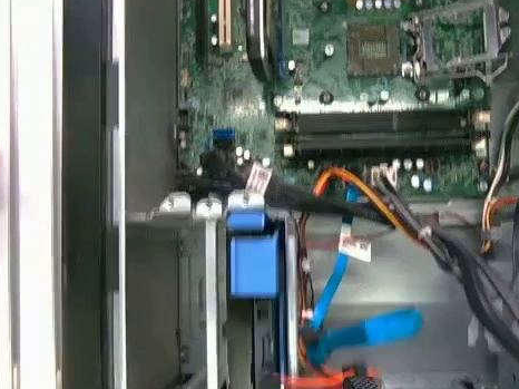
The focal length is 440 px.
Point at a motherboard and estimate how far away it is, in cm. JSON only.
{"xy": [356, 61], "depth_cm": 34.8}
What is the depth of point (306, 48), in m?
0.352
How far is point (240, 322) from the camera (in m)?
0.212
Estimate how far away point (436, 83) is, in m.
0.343
